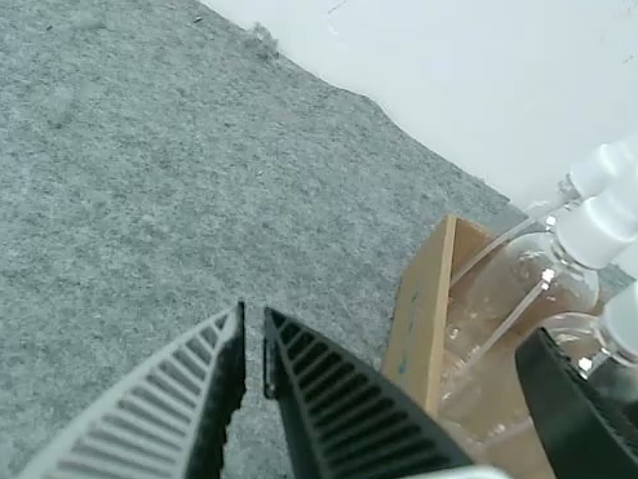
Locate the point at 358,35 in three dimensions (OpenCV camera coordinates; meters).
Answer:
(0.032, -0.167, 0.476)

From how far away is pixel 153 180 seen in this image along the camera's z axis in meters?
0.277

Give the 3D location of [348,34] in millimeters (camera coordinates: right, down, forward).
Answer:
(24, -169, 478)

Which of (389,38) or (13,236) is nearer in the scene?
(13,236)

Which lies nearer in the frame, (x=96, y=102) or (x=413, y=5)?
(x=96, y=102)

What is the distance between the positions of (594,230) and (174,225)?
17.7 cm

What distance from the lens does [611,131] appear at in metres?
0.435

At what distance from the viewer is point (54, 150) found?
0.267 m

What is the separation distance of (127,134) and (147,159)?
0.018 meters

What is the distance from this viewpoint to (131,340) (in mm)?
223

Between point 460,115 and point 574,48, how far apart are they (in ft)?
0.318

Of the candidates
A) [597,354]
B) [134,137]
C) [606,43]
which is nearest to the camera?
[597,354]

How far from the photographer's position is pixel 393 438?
9.2 centimetres

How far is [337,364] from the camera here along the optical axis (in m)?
0.111

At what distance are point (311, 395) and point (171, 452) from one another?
0.086 feet

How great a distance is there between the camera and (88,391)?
0.674 feet

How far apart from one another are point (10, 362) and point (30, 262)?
0.043 metres

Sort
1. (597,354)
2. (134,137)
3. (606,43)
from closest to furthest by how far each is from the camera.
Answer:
1. (597,354)
2. (134,137)
3. (606,43)

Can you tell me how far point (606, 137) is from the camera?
1.442 ft

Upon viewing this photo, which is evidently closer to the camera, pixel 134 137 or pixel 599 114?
pixel 134 137

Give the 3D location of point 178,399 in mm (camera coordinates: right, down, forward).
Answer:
(-24, 27, 100)

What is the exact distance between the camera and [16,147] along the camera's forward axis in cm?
26.0

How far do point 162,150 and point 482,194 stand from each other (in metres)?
0.249
